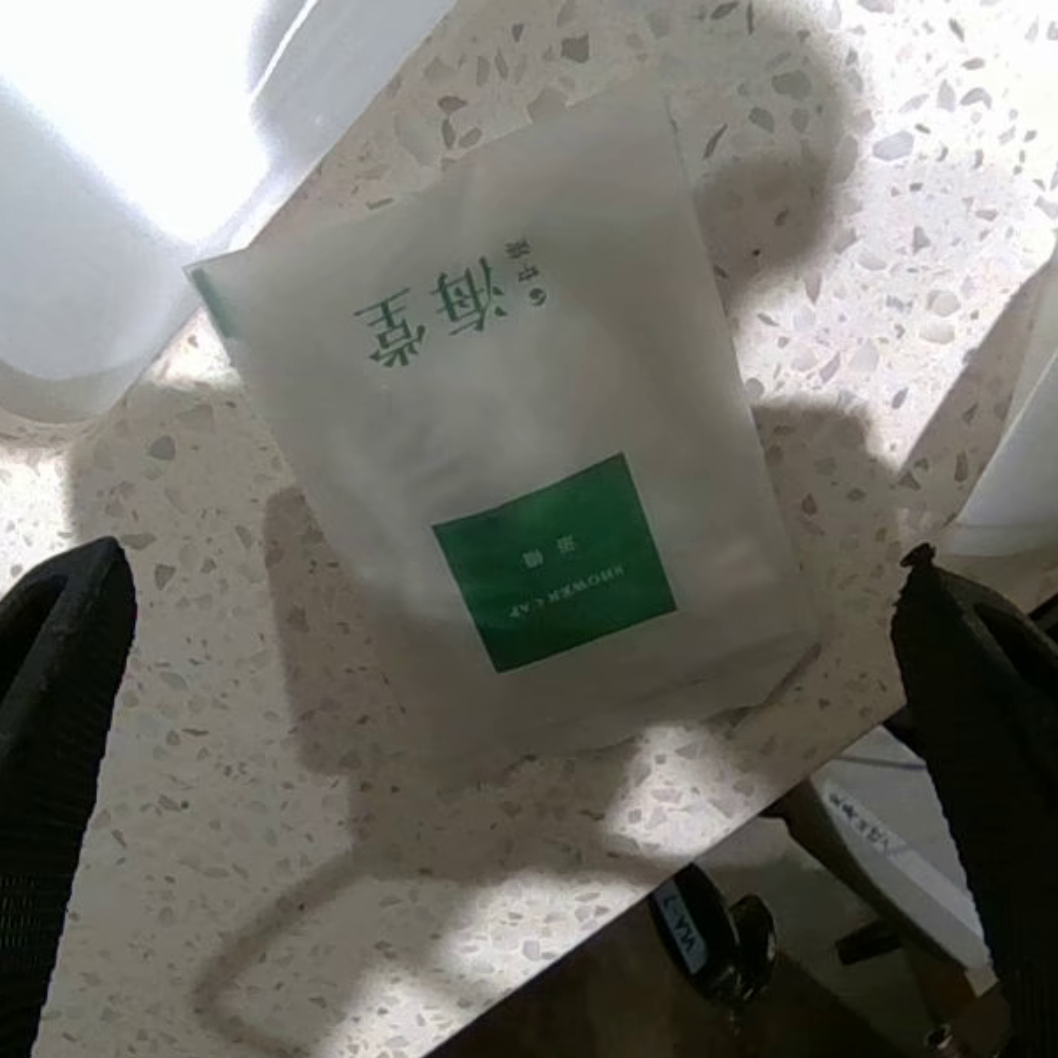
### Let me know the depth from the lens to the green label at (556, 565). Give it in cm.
16.9 centimetres

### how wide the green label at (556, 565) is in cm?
2.9 centimetres

